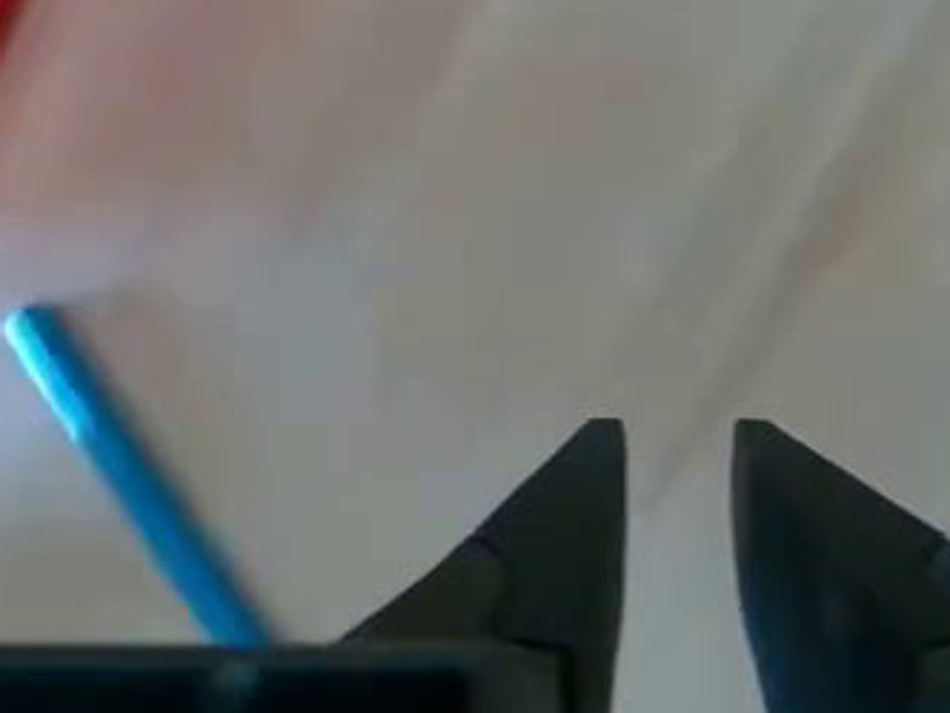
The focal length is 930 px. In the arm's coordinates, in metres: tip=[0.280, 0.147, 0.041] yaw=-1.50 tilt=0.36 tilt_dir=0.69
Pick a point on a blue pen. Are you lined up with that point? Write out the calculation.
Blue pen: pixel (115, 471)
Where the gripper would land: (732, 395)
Offset right in the image ≈ -0.125 m
Offset up in the image ≈ -0.018 m
Image right, in the arm's axes = (cos(yaw), sin(yaw)) = (cos(-1.50), sin(-1.50)) = (0.071, -0.997)
Image up, in the arm's axes = (-sin(yaw), cos(yaw)) = (0.997, 0.071)
Move = offset right × image right + offset up × image up = -0.125 × (0.071, -0.997) + (-0.018) × (0.997, 0.071) = (-0.027, 0.123) m
Target = tip + move = (0.280, 0.147) + (-0.027, 0.123) = (0.253, 0.270) m
Distance to move = √((-0.027)² + 0.123²) = 0.126 m
Lined up (within 0.02 m)? 0.126 ≥ 0.02, so no
